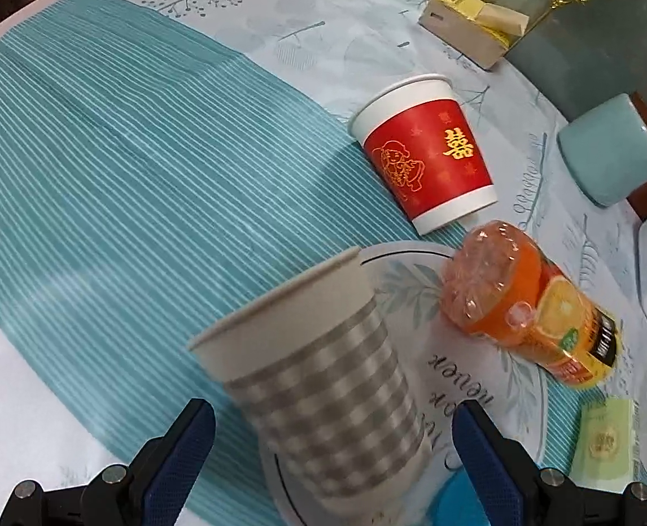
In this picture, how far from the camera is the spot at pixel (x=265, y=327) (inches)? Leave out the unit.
3.6
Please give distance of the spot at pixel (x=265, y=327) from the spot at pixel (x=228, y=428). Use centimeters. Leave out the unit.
7.5
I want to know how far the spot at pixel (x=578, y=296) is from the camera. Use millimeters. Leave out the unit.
158
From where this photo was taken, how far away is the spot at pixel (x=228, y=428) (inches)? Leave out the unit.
5.4
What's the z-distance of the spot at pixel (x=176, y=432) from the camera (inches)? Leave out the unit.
3.4
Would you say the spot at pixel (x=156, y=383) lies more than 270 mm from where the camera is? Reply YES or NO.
NO.
